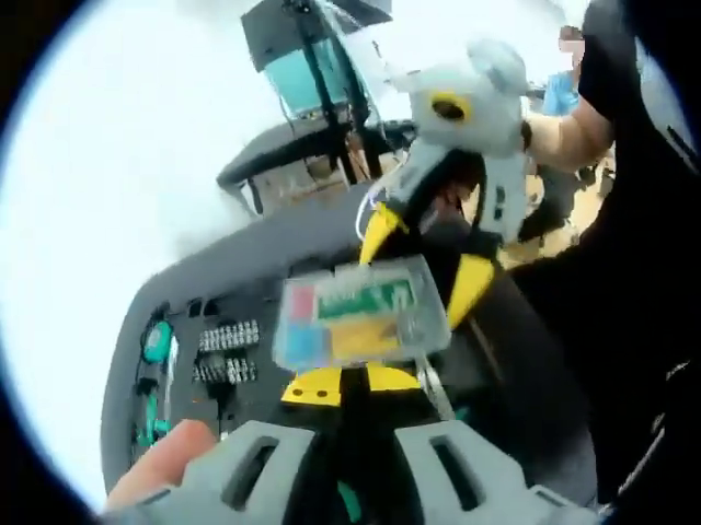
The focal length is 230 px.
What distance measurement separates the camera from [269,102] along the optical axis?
5.075ft

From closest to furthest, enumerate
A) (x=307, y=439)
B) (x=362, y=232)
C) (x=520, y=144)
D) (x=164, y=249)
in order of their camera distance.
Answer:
(x=307, y=439)
(x=520, y=144)
(x=362, y=232)
(x=164, y=249)

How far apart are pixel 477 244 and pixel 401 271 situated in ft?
0.19

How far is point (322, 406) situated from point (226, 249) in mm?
340

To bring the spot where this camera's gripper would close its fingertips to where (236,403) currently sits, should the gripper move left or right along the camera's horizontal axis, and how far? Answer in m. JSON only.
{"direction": "left", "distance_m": 0.090}

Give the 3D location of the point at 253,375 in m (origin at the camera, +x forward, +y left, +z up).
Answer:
(0.154, 0.080, -0.090)

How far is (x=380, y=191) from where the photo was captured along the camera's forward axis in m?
0.34

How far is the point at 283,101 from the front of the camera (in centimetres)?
71.0

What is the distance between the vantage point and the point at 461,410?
4.14 inches

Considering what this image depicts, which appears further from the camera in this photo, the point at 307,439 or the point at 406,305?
the point at 406,305

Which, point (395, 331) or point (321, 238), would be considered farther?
point (321, 238)

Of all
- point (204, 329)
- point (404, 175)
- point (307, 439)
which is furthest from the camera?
point (204, 329)

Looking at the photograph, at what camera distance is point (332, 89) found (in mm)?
607

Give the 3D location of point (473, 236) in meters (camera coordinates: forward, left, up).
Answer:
(0.134, -0.076, 0.016)

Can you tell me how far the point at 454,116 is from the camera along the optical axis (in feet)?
0.38

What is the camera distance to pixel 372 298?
0.15 metres

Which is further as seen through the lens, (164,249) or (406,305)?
(164,249)

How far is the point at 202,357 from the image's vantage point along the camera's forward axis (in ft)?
0.58

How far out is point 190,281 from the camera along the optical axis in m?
0.30

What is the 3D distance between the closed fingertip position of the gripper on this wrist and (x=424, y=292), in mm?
61

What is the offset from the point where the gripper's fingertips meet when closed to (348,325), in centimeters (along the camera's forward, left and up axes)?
(1.5, 0.1, 1.1)

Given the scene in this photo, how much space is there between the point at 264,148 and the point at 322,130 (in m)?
0.34

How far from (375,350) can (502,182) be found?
0.14m

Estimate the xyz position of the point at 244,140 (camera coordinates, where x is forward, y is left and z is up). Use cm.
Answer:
(123.7, 71.9, 79.4)

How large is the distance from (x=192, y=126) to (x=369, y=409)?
3.919 feet

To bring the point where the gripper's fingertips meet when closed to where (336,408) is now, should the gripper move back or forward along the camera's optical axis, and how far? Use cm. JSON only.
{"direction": "back", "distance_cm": 5.7}

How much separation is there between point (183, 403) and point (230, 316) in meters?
0.11
